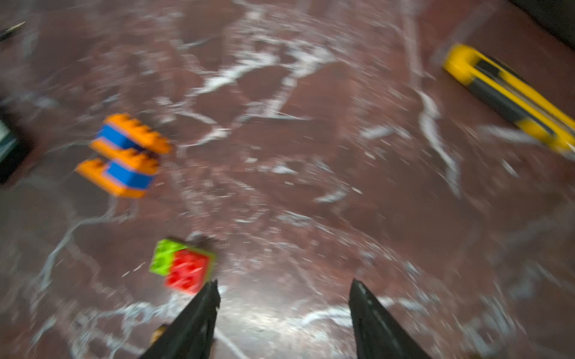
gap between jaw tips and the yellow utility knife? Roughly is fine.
283 millimetres.

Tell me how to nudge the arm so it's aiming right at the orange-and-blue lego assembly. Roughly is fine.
180 millimetres to the left, 5 millimetres up.

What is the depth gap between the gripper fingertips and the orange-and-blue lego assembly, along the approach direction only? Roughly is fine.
150 millimetres.

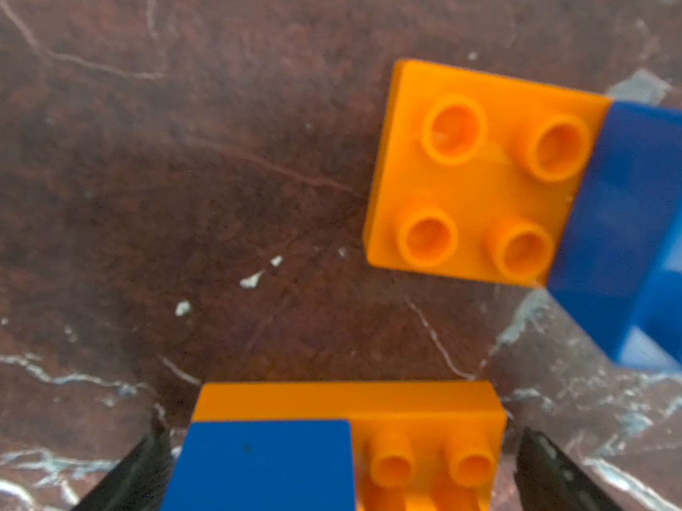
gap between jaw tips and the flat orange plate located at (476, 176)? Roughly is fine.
67 millimetres.

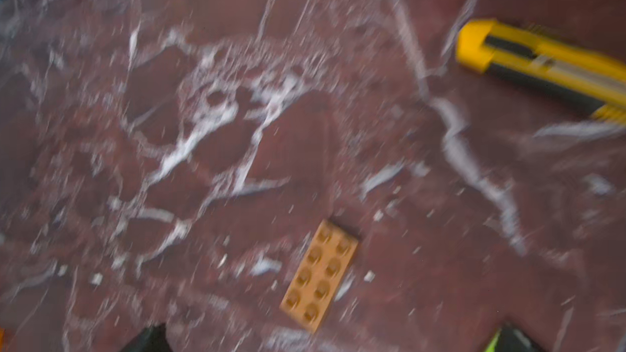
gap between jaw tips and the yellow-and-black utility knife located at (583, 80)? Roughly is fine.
213 millimetres.

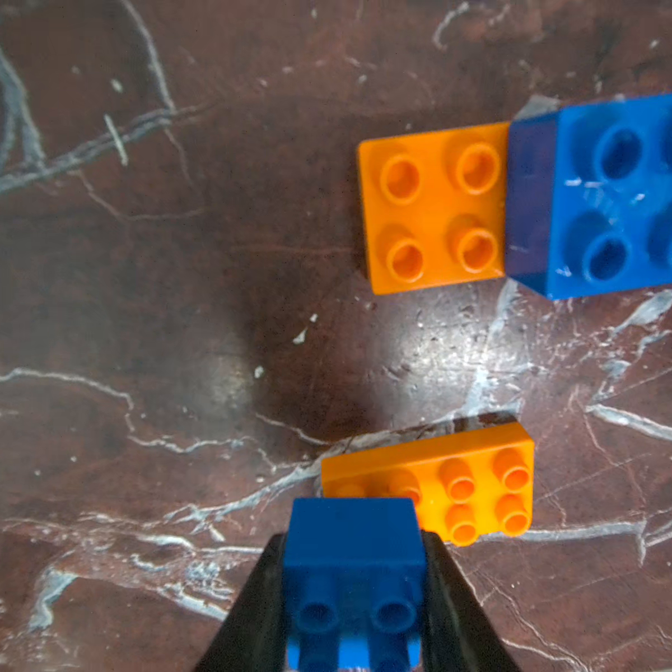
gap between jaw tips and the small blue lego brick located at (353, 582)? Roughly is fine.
14 millimetres.

